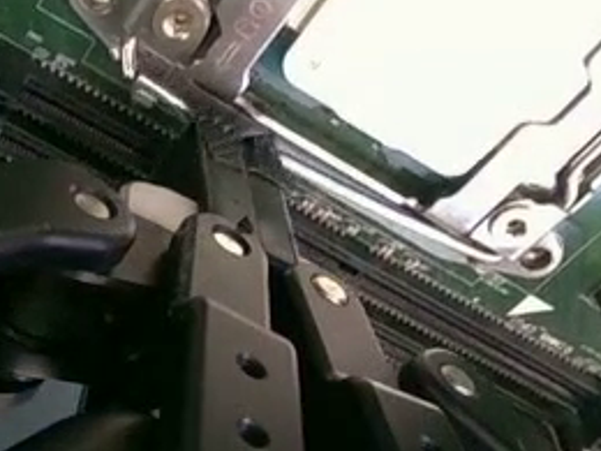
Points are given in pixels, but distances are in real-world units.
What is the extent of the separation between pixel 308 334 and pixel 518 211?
0.06 metres

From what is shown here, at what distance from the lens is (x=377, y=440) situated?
95 millimetres

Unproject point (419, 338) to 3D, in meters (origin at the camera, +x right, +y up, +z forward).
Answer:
(0.023, -0.022, 0.187)

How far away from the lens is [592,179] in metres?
0.16

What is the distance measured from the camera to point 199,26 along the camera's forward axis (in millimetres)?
139

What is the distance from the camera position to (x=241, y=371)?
92 mm

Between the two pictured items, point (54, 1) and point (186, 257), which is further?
point (54, 1)

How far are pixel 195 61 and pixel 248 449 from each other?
77 mm

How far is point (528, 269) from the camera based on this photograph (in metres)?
0.18

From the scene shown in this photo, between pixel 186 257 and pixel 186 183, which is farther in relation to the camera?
pixel 186 183

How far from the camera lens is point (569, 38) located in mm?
145

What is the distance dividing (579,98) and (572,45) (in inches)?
0.40

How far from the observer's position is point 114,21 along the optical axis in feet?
0.47

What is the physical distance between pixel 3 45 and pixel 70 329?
61mm

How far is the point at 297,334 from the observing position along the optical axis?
11.7 centimetres

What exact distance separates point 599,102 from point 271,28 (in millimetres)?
54

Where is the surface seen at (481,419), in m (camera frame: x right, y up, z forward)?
(0.021, -0.023, 0.114)

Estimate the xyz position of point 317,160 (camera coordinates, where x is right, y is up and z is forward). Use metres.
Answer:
(0.003, 0.011, 0.158)

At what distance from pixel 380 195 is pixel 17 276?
0.263 ft

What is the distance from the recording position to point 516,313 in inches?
7.38
